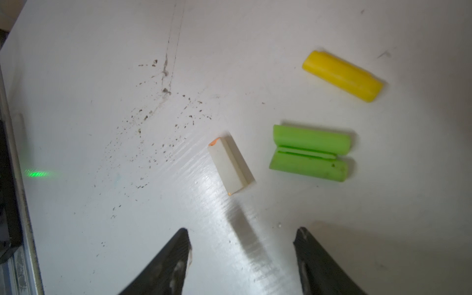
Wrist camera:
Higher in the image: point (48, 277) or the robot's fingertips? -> the robot's fingertips
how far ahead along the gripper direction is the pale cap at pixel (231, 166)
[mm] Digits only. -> 39
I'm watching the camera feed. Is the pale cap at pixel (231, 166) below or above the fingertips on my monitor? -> above
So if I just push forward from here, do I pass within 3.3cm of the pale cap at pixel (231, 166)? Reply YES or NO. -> YES
